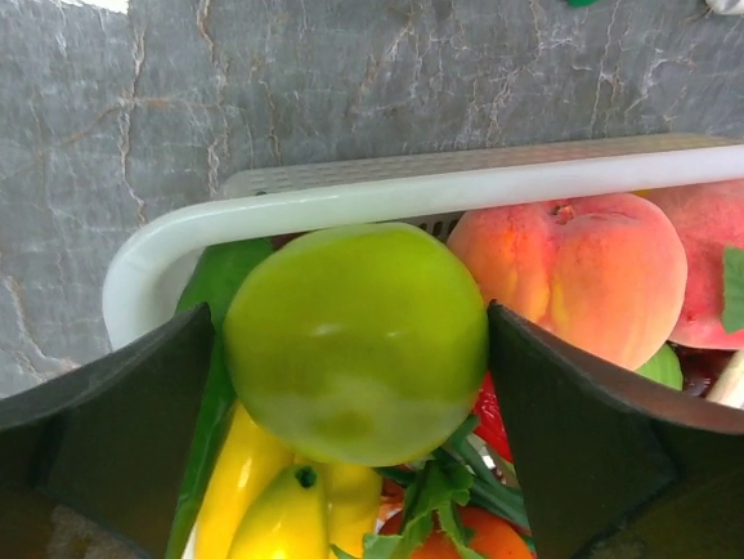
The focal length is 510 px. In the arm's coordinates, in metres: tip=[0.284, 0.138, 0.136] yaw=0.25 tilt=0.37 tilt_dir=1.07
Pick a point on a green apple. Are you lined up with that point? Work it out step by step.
Green apple: pixel (355, 321)
Spot straight below the gripper: (346, 321)
Offset right in the picture ≈ -0.003 m
Offset up in the picture ≈ 0.019 m
Picture right, in the arm's axes = (cos(yaw), sin(yaw)) = (cos(0.25), sin(0.25)) = (0.969, 0.247)
Picture up, in the arm's axes = (-sin(yaw), cos(yaw)) = (-0.247, 0.969)
Move = offset right × picture right + offset up × picture up = -0.003 × (0.969, 0.247) + 0.019 × (-0.247, 0.969) = (-0.008, 0.018) m
Goal = tip + move = (0.284, 0.138) + (-0.008, 0.018) = (0.276, 0.156) m
Length of the move = √((-0.008)² + 0.018²) = 0.01970 m
Lined up (within 0.02 m)? 0.01970 < 0.02, so yes
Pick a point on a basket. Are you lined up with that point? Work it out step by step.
Basket: pixel (458, 192)
Spot straight below the gripper: (346, 321)
Offset right in the picture ≈ 0.042 m
Offset up in the picture ≈ 0.026 m
Picture right, in the arm's axes = (cos(yaw), sin(yaw)) = (cos(0.25), sin(0.25)) = (0.969, 0.247)
Picture up, in the arm's axes = (-sin(yaw), cos(yaw)) = (-0.247, 0.969)
Move = offset right × picture right + offset up × picture up = 0.042 × (0.969, 0.247) + 0.026 × (-0.247, 0.969) = (0.034, 0.036) m
Goal = tip + move = (0.284, 0.138) + (0.034, 0.036) = (0.318, 0.174) m
Length of the move = √(0.034² + 0.036²) = 0.050 m
Lined up (within 0.02 m)? 0.050 ≥ 0.02, so no
